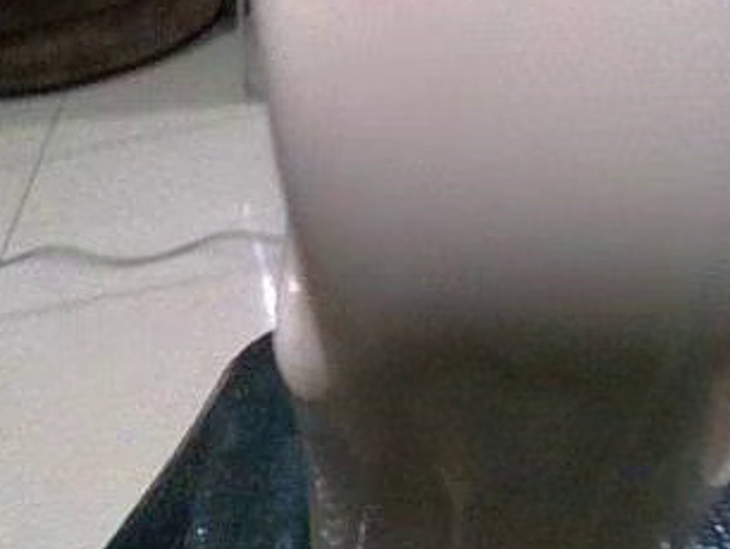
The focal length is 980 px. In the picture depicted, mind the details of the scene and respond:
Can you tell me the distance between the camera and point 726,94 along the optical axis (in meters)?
0.05

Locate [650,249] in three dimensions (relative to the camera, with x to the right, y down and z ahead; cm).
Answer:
(1.5, -0.1, 5.0)

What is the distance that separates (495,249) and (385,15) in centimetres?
1.3

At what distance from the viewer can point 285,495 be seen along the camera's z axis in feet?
0.20

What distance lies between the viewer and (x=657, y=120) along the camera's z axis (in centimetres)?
4.8

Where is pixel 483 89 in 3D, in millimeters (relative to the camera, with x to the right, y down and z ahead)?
(6, -9, 48)

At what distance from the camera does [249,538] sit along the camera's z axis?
59 mm

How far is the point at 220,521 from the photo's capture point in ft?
0.20

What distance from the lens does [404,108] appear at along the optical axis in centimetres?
5.0

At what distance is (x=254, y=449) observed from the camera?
63 millimetres

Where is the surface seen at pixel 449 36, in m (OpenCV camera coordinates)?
(0.004, -0.012, 0.049)

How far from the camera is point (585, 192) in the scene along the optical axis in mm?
49

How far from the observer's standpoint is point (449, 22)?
0.160 feet
